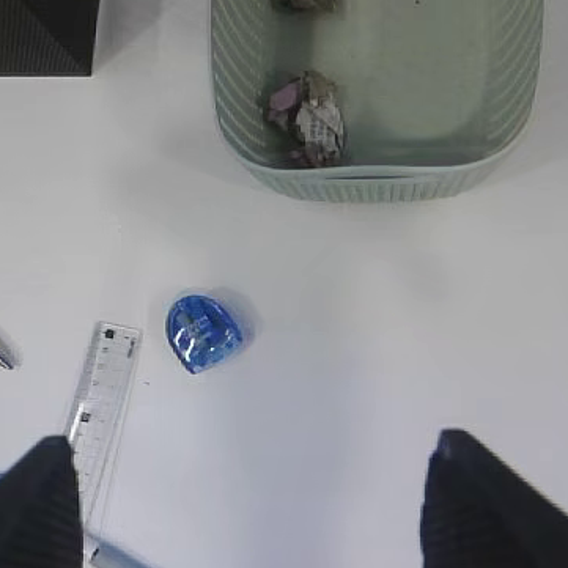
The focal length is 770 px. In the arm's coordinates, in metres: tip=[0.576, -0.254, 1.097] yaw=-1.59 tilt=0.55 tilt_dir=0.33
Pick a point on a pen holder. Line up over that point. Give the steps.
Pen holder: pixel (14, 7)
Spot straight below the gripper: (351, 388)
Offset right in the image ≈ -0.169 m
Offset up in the image ≈ 0.201 m
Image right, in the arm's axes = (cos(yaw), sin(yaw)) = (cos(-1.59), sin(-1.59)) = (-0.019, -1.000)
Image up, in the arm's axes = (-sin(yaw), cos(yaw)) = (1.000, -0.019)
Move = offset right × image right + offset up × image up = -0.169 × (-0.019, -1.000) + 0.201 × (1.000, -0.019) = (0.204, 0.165) m
New position = tip + move = (0.576, -0.254) + (0.204, 0.165) = (0.780, -0.089) m
Length of the move = √(0.204² + 0.165²) = 0.262 m
Lined up already (within 0.02 m)? 0.262 ≥ 0.02, so no
